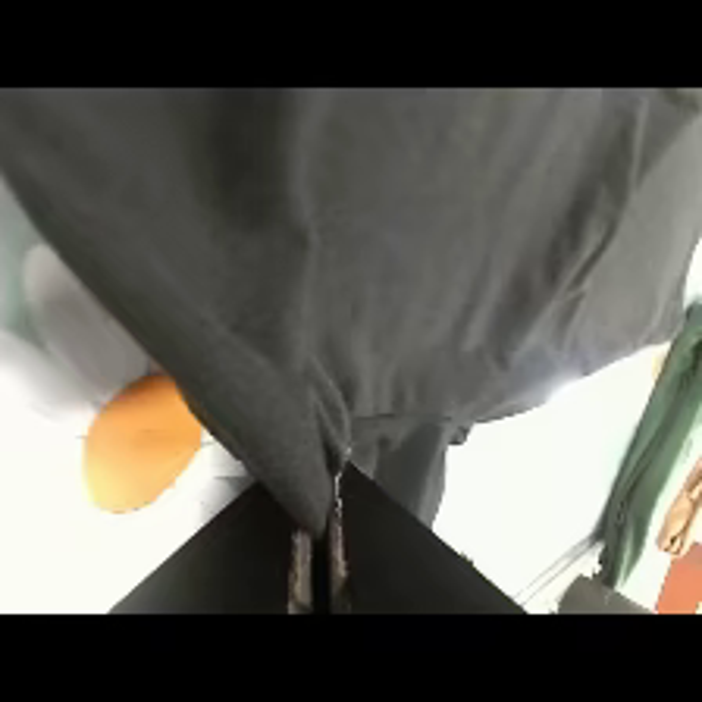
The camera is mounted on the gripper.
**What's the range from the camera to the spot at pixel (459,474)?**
around 38.4 centimeters

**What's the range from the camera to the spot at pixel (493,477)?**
around 42.9 centimeters

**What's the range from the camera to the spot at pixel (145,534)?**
around 20.9 centimeters

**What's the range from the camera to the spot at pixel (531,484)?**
around 49.5 centimeters

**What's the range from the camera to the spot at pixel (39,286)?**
around 15.4 centimeters

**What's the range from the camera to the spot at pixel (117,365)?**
around 17.9 centimeters

